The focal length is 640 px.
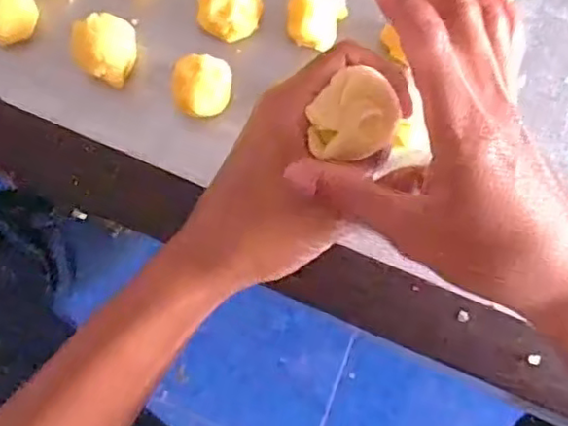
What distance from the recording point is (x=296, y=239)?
0.913 ft

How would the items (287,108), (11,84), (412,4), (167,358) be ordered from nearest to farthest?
(412,4), (287,108), (167,358), (11,84)

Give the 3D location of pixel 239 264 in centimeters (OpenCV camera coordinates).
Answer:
(-2.0, 2.2, 28.2)

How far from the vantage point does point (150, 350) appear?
0.980 feet

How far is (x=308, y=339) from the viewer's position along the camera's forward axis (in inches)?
41.47

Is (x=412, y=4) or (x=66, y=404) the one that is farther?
(x=66, y=404)

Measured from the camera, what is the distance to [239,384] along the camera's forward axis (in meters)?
1.05

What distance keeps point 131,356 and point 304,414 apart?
2.586 feet

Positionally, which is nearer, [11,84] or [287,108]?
[287,108]

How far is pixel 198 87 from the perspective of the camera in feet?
1.09

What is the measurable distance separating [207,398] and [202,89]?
2.648 feet

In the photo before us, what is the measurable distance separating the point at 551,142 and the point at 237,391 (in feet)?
2.63

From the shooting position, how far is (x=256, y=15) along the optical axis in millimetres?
348

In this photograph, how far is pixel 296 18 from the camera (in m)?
0.34

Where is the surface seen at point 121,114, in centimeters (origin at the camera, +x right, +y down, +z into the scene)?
(-9.3, -5.6, 35.9)

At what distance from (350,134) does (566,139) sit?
152mm

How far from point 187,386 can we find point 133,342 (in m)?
0.79

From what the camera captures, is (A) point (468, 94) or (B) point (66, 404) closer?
(A) point (468, 94)

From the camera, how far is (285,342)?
41.69 inches

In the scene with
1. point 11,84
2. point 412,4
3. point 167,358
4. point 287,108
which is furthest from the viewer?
point 11,84

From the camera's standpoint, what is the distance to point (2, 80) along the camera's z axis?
14.27 inches

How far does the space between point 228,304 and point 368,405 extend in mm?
270

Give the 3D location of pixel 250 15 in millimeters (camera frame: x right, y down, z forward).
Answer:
(-19, -109, 346)
